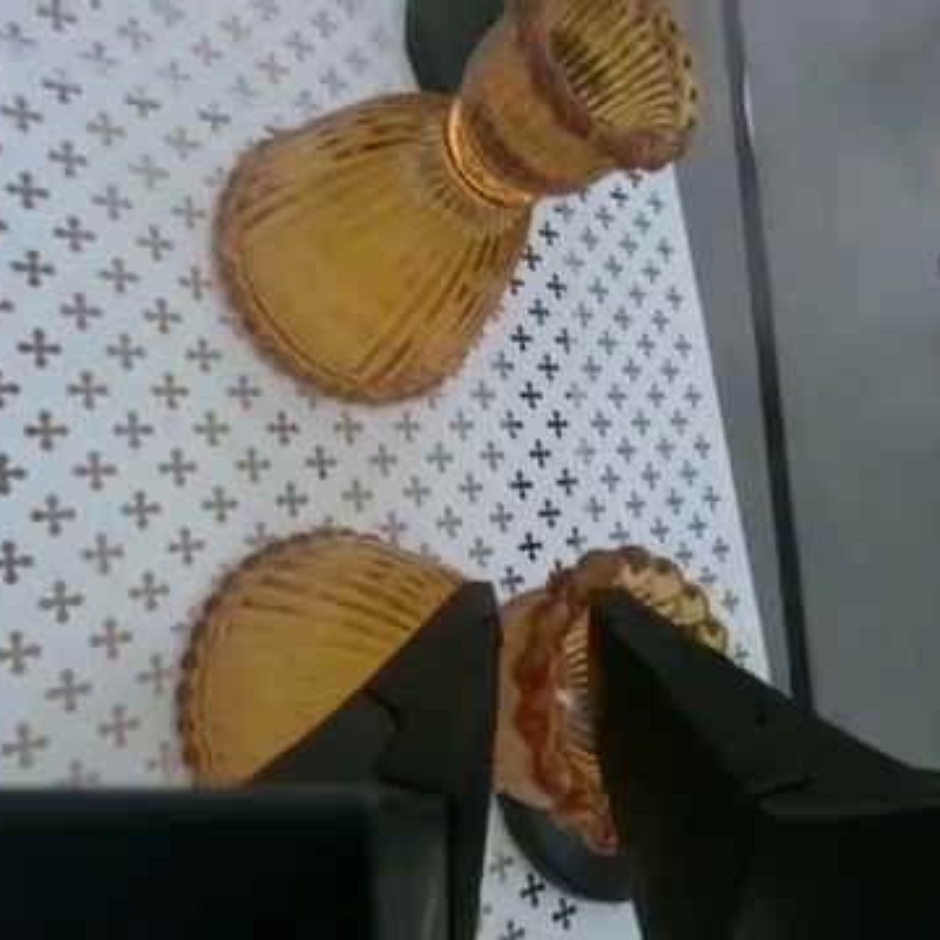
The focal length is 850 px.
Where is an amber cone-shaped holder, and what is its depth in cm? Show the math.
Location: (377, 199)
Edge pixels: (243, 325), (691, 68)
Apparent span = √((691 - 243)² + (325 - 68)²) = 516 px
True span ≈ 10.2 cm
Distance = focal length · true span / apparent span = 850 · 10.2 / 516 = 16.8 cm
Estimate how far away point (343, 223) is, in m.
0.17
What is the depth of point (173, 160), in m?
0.18
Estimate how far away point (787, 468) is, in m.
1.98
